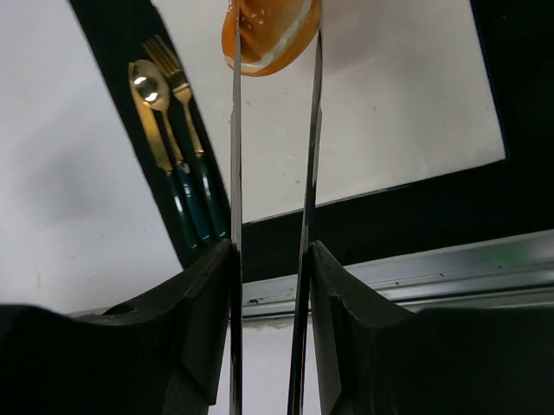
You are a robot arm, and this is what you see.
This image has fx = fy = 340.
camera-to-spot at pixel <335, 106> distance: 24.8 centimetres.
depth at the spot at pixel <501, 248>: 22.9 centimetres.
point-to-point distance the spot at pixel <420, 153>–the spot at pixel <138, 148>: 27.8 centimetres.
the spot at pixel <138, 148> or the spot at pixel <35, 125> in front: The spot at pixel <138, 148>.
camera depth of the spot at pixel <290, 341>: 34.0 centimetres.
